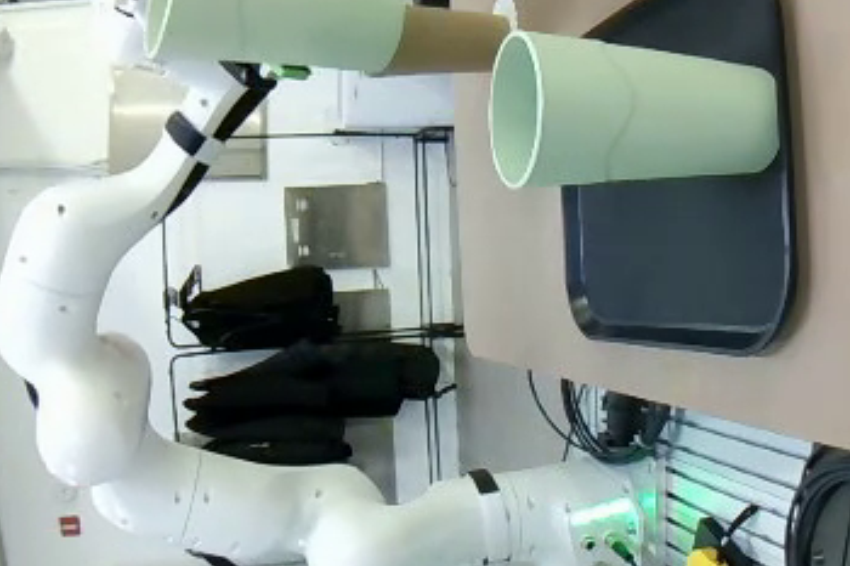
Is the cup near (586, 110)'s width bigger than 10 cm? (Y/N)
N.
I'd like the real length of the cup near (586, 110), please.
17.0 cm or so.
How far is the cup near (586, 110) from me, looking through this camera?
Close to 44.1 cm.
